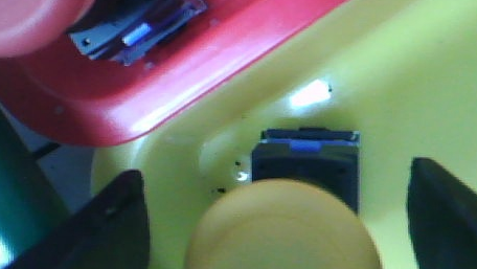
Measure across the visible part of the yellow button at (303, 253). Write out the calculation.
Actual span: about 3.6 cm
Edges: (187, 253), (378, 253)
Apparent span = 378 - 187 = 191 px
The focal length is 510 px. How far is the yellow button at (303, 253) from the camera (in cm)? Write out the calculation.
Depth = focal length * actual span / apparent span = 510 * 3.6 / 191 = 9.6 cm
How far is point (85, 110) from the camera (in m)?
0.149
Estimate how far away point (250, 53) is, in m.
0.141
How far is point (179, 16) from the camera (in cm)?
15.0
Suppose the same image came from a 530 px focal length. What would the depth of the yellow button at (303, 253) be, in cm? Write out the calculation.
Depth = focal length * actual span / apparent span = 530 * 3.6 / 191 = 10.0 cm
